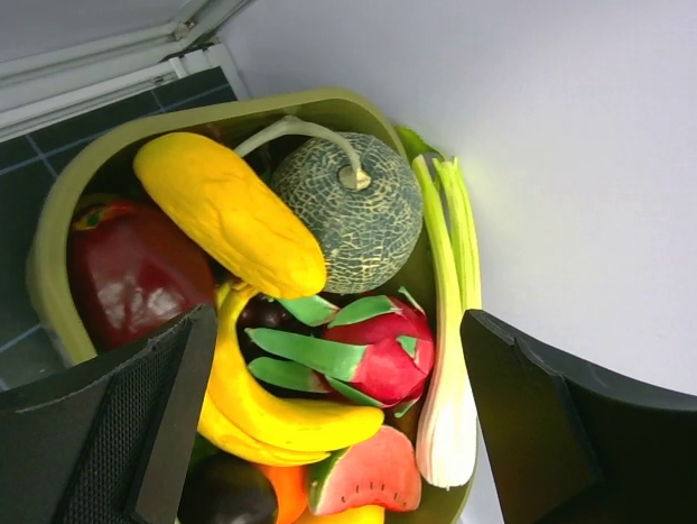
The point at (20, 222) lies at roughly 31.0 cm from the camera.
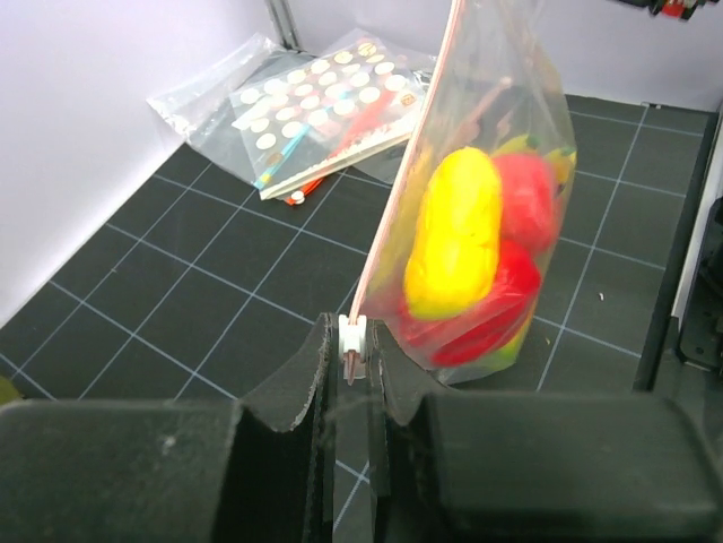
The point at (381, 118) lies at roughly 62.3 cm from the camera.
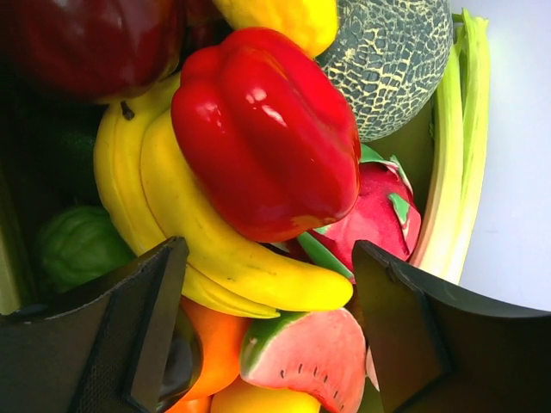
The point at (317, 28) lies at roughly 14.2 cm from the camera.
